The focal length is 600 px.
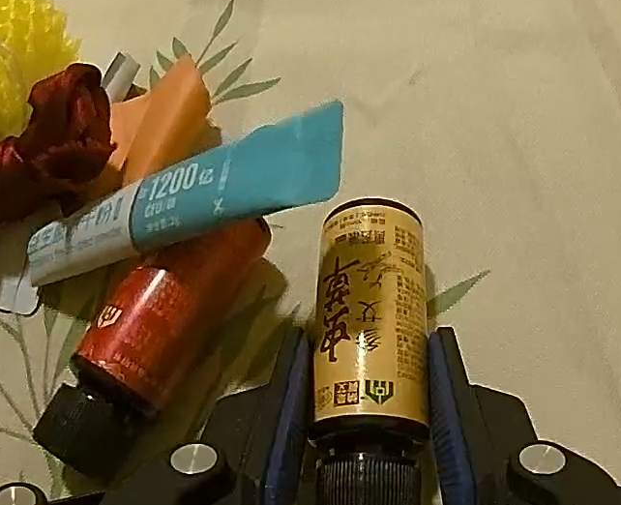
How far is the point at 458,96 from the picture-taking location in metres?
0.176

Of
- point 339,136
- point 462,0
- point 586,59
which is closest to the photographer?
point 339,136

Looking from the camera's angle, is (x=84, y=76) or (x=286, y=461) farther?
(x=84, y=76)

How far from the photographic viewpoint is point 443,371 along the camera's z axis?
10.3 centimetres

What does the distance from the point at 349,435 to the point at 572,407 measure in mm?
51

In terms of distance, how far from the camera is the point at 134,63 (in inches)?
7.35

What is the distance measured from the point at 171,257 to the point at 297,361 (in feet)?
0.121

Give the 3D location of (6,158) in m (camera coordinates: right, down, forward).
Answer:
(-0.079, -0.022, 0.139)

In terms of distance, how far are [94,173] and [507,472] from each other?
112mm

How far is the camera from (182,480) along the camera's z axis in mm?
77

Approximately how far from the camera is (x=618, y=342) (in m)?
0.124

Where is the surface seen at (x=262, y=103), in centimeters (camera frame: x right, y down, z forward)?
(-1.5, -4.7, 18.3)

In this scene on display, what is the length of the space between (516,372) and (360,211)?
49mm

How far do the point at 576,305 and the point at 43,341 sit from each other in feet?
0.433

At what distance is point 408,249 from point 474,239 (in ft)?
0.106

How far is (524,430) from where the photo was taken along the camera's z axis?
0.283 ft

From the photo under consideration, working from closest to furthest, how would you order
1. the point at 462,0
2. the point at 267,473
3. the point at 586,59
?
the point at 267,473, the point at 586,59, the point at 462,0

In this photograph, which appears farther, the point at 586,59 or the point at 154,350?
the point at 586,59

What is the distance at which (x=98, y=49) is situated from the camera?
213mm

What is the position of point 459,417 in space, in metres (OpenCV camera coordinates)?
(0.023, 0.026, 0.089)

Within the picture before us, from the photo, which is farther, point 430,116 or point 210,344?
point 430,116

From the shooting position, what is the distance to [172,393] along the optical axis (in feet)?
0.429

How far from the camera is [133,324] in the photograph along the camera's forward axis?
11.8 cm
